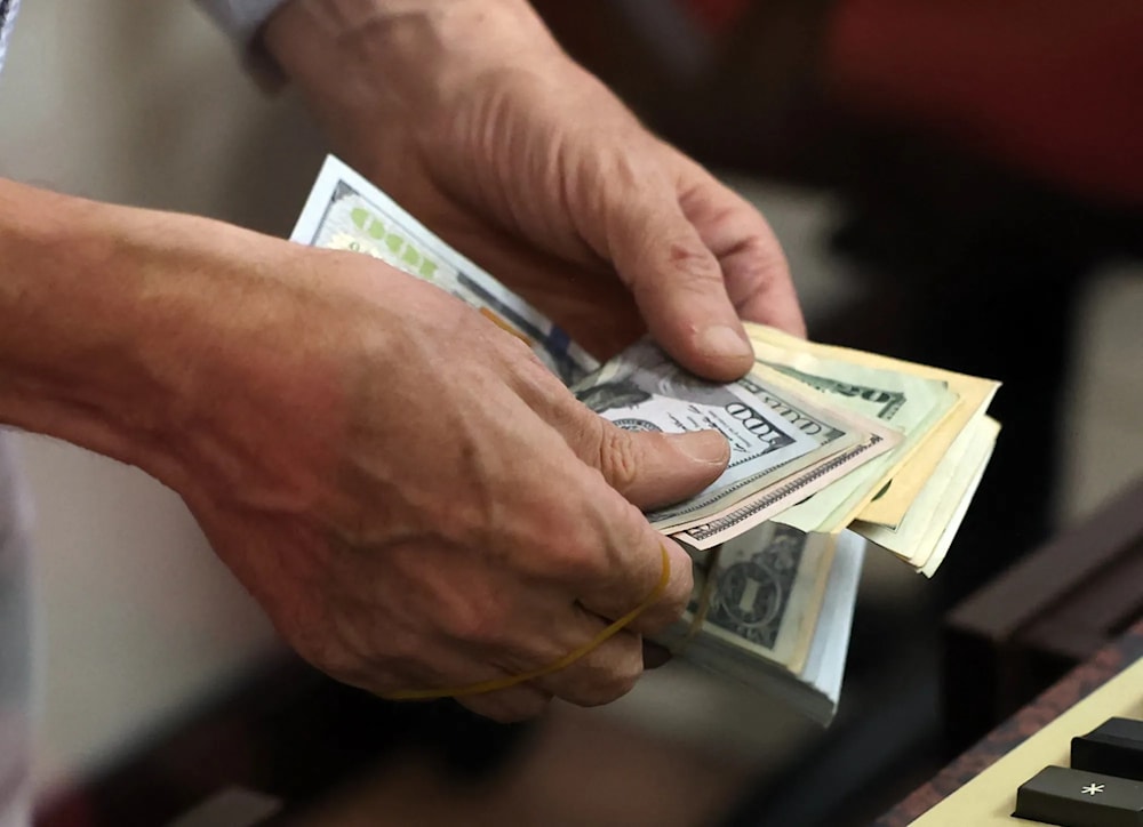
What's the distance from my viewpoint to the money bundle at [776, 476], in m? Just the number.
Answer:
0.495
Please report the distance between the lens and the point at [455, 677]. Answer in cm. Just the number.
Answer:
45.7
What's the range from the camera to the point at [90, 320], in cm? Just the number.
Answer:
42.4
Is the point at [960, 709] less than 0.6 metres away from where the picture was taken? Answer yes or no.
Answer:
yes
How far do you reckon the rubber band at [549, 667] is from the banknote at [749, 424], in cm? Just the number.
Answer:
10.1
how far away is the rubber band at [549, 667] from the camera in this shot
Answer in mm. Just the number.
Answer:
454
